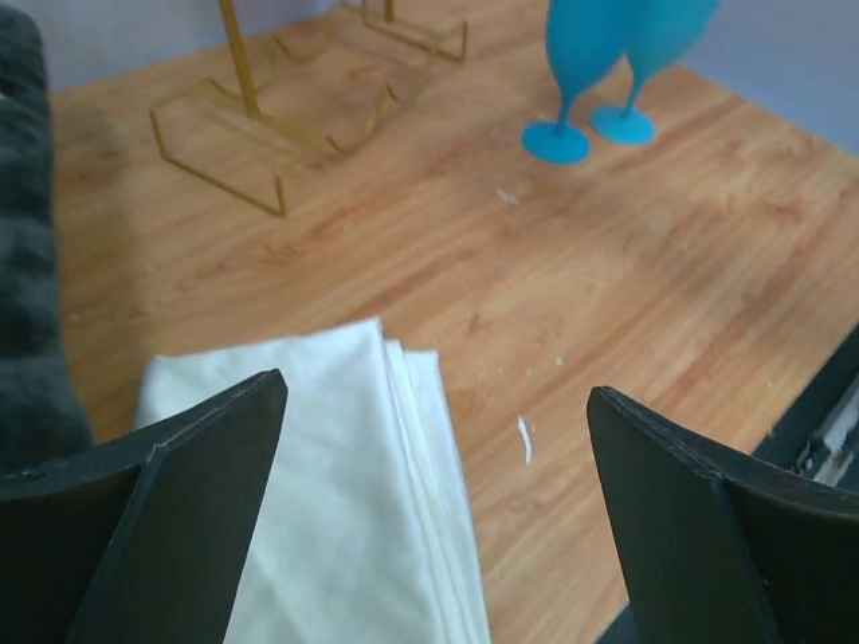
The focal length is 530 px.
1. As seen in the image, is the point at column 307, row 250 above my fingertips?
Yes.
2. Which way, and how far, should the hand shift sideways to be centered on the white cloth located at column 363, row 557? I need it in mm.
41 millimeters to the left.
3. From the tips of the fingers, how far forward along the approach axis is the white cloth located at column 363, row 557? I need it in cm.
0.6 centimeters.
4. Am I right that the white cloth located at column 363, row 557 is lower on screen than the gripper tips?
Yes.
